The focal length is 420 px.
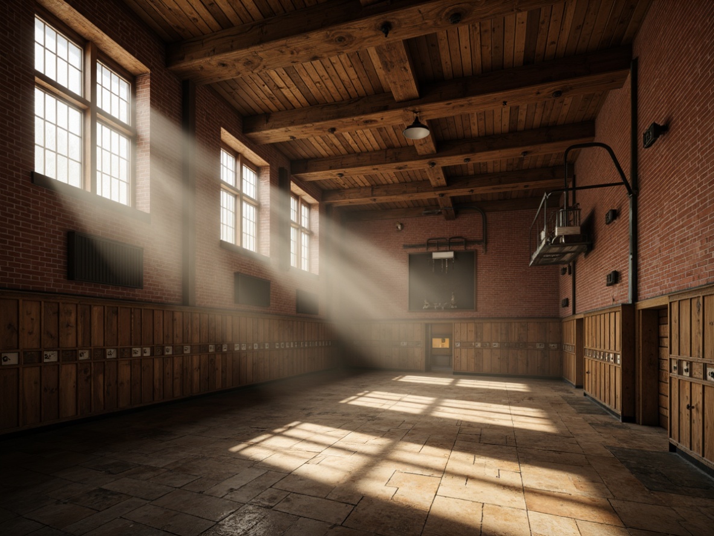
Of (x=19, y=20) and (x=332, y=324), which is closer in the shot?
(x=19, y=20)

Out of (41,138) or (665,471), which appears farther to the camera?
(41,138)

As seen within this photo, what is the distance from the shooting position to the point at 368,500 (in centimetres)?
312

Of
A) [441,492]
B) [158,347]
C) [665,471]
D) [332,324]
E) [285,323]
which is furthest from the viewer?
[332,324]

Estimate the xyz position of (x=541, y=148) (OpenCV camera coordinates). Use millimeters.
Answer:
(4058, -2618, 9136)

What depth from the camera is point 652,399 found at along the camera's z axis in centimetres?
576

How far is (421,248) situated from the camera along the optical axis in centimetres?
1411

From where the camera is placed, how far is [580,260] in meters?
9.66

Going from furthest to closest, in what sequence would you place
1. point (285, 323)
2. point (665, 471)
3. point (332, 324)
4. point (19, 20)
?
point (332, 324), point (285, 323), point (19, 20), point (665, 471)

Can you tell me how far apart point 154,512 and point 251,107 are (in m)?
7.64

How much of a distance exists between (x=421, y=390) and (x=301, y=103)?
647cm

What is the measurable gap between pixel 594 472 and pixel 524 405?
3.72 m

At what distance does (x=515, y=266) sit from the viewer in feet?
42.8

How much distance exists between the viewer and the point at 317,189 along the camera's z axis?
503 inches

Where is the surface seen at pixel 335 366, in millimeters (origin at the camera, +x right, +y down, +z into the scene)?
(-703, 3280, 13812)

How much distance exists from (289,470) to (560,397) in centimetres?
657

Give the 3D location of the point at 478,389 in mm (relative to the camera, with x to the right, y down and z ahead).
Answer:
(2704, 2712, 9267)

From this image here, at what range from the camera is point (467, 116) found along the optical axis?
866cm

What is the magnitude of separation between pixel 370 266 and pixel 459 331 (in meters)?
3.77

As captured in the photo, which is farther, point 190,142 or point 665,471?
point 190,142

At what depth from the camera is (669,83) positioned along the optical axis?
4948 millimetres

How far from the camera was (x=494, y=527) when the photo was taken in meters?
2.71

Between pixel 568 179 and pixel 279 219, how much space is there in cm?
752
